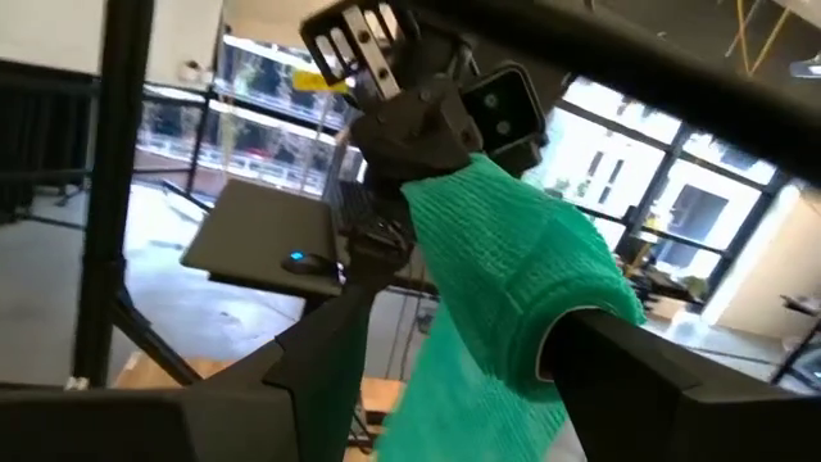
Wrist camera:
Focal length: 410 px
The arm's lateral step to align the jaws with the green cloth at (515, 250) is 13 mm right.
